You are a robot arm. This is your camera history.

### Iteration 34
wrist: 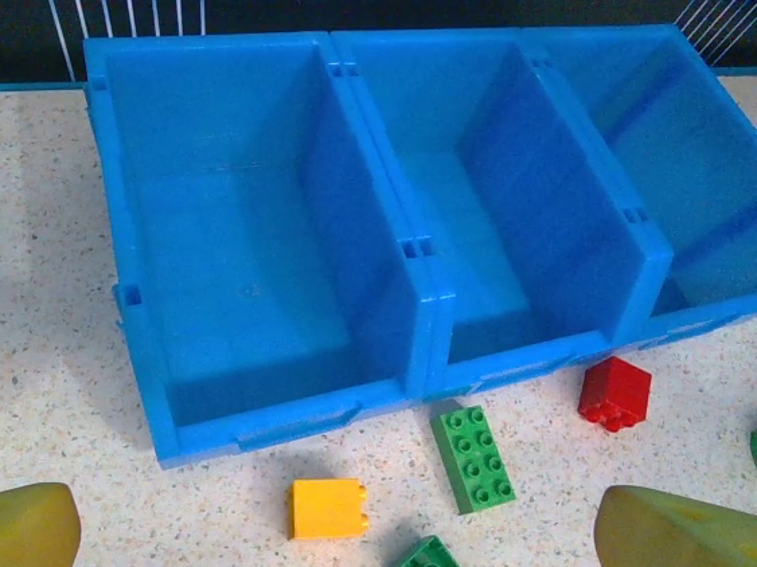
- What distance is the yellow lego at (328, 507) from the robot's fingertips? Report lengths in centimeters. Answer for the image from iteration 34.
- approx. 21.5 cm

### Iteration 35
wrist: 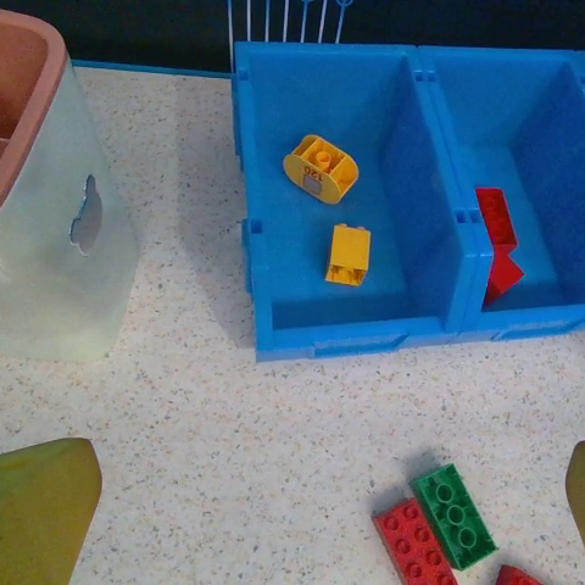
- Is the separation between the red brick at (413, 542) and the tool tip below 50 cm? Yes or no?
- yes
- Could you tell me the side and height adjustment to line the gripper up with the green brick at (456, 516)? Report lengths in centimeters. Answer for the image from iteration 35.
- right by 9.1 cm, down by 22.6 cm
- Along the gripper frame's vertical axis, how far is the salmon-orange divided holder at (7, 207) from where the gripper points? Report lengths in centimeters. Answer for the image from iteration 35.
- up by 1.4 cm
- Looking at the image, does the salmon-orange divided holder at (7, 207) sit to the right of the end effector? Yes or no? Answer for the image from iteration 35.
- no
